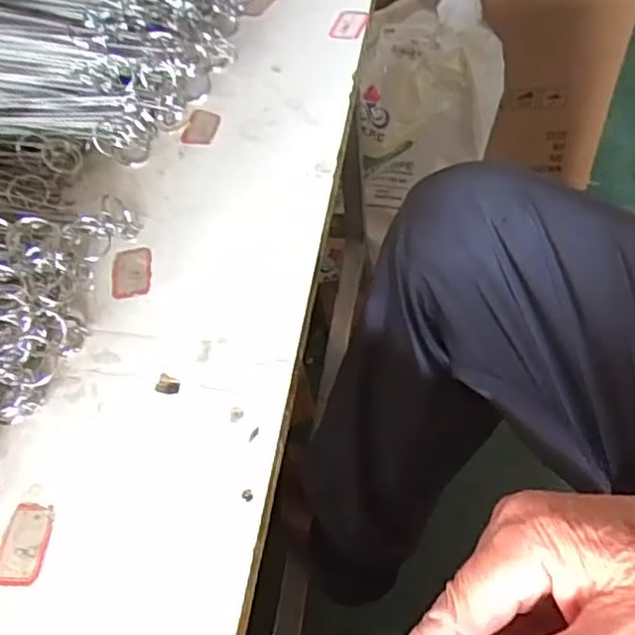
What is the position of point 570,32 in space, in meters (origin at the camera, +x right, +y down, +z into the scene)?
(0.377, -0.426, 0.983)

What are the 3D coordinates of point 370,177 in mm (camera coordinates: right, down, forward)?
(83, -219, 1029)

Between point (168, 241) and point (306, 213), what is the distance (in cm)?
8.5

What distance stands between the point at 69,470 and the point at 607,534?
0.236 meters

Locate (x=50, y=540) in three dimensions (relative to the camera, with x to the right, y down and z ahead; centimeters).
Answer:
(-12.0, 10.0, 29.7)

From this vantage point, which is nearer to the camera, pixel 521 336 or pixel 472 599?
pixel 472 599

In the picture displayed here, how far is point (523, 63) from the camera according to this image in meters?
1.032

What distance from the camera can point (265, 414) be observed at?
32.2 centimetres

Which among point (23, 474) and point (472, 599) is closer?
point (472, 599)

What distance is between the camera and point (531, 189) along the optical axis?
445mm

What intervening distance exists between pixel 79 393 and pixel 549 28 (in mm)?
912

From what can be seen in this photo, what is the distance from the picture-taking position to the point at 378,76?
3.093ft

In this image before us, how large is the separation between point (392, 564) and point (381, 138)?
23.78 inches

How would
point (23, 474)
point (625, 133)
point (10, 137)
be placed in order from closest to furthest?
point (23, 474), point (10, 137), point (625, 133)

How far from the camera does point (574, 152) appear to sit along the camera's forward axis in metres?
1.192

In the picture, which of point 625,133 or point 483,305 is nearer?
point 483,305

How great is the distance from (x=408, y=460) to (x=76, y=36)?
0.419 metres

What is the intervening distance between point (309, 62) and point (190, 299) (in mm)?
226

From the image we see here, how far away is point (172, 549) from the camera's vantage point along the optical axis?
11.52 inches

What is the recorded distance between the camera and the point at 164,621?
27.8cm

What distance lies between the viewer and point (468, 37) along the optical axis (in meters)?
0.932

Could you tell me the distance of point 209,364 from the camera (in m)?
0.344

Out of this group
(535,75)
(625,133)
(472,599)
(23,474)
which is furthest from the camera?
(625,133)
